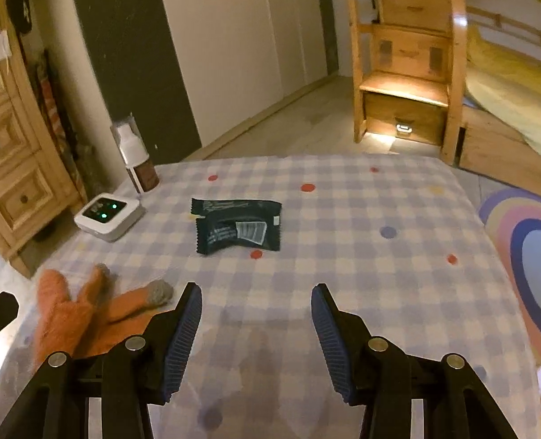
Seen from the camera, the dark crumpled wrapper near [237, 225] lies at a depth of 8.9 in.
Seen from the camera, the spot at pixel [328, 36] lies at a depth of 77.4 in.
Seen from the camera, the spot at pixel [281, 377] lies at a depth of 5.5 in.
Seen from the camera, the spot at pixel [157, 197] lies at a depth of 12.0 in.
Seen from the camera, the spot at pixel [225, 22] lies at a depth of 42.9 in.
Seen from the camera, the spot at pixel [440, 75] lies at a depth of 41.3 in.
